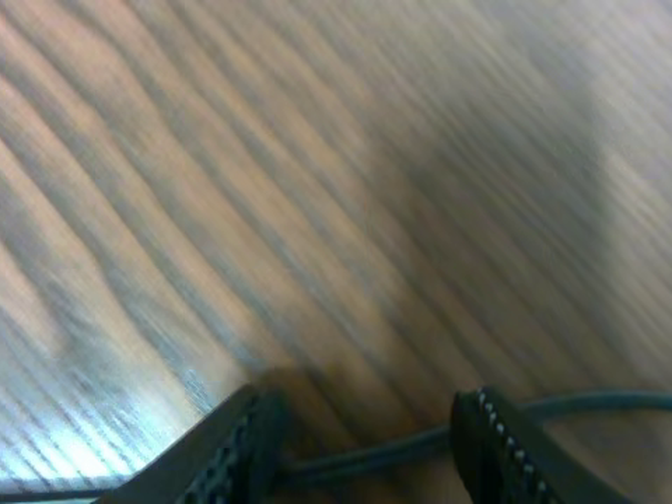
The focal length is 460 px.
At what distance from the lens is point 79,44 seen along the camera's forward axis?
117 millimetres

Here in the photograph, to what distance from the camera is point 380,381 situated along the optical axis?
0.106 meters

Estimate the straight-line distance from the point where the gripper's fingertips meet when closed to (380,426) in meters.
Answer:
0.012

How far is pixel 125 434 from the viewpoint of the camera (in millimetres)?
98

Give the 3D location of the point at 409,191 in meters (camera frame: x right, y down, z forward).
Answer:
(0.020, -0.016, 0.119)

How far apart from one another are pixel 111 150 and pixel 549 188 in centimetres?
11.4

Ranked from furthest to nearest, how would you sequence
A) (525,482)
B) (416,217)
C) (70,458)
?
(416,217) > (70,458) > (525,482)

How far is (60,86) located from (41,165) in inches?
0.83

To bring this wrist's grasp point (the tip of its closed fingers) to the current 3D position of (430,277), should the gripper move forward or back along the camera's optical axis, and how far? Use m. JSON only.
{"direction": "forward", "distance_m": 0.019}

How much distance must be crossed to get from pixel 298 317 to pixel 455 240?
45mm

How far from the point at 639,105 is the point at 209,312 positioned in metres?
0.141

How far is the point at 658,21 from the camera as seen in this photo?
144mm

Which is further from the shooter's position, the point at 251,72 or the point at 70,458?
the point at 251,72

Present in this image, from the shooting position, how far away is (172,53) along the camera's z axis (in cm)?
12.0

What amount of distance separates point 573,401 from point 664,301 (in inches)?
1.61

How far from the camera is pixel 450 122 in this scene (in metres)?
0.125

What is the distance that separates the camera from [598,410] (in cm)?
11.1

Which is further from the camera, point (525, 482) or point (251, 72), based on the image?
point (251, 72)

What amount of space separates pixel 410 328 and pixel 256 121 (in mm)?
65

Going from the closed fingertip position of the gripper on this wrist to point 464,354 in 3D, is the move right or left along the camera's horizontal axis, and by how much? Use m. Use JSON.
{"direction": "right", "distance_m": 0.026}

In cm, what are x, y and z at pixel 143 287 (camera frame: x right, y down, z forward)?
(-4.3, 0.8, 10.5)

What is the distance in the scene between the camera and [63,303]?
0.336ft

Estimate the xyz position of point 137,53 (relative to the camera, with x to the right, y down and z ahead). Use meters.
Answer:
(-0.050, -0.050, 0.118)

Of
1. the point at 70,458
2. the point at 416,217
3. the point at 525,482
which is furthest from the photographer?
the point at 416,217

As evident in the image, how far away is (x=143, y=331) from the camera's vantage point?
103 mm

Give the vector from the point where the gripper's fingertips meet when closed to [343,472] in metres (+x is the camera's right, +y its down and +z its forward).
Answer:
(-0.004, 0.015, 0.006)
